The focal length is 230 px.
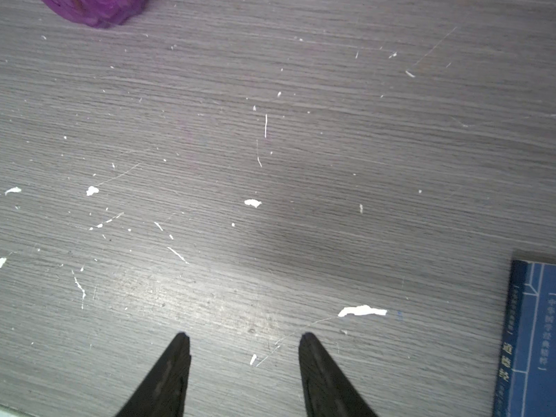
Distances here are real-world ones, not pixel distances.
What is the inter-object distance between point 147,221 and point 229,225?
0.225 ft

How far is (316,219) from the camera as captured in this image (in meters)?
0.183

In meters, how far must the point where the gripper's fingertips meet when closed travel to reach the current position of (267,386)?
0.118

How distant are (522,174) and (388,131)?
9.4 centimetres

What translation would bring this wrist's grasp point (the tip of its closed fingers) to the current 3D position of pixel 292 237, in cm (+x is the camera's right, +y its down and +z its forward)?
(2.4, -3.0, 8.9)

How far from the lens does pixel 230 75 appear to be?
0.182 m

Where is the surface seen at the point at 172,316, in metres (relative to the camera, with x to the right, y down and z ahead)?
(-0.087, 0.082, 0.179)

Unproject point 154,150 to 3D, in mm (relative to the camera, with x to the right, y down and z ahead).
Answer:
(-102, -44, 179)

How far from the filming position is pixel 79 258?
0.177m

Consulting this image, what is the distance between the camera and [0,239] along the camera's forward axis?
17.5cm

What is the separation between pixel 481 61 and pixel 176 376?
0.847 feet

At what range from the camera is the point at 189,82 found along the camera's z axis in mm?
181

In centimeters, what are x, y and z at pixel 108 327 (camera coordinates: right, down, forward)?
(-14.3, 9.4, 17.7)

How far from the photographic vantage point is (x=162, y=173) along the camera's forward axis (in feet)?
0.589

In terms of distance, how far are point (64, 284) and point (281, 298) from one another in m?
0.185

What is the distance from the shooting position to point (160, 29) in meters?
0.180

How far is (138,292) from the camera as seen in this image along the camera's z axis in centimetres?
17.8

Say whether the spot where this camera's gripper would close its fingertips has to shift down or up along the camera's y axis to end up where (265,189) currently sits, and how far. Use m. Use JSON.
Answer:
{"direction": "up", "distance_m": 0.065}

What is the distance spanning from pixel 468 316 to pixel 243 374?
17.0cm

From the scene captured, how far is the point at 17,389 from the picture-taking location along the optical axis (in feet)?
0.572

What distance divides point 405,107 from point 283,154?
0.094m

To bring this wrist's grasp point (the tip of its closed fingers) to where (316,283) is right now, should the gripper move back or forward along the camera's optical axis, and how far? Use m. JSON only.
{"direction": "forward", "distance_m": 0.089}
